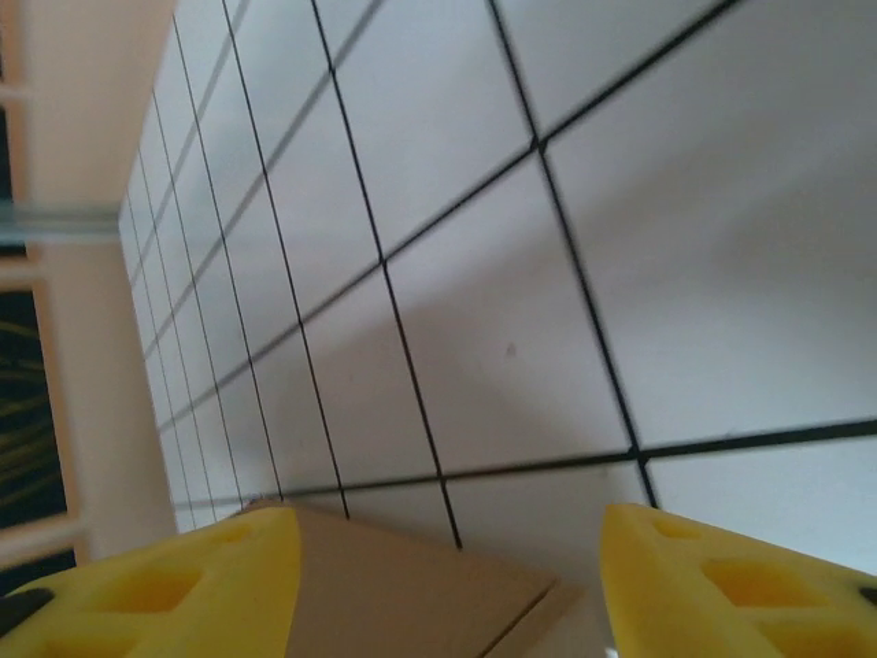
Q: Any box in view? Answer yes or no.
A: Yes
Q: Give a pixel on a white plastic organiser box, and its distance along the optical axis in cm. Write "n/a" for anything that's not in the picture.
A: n/a
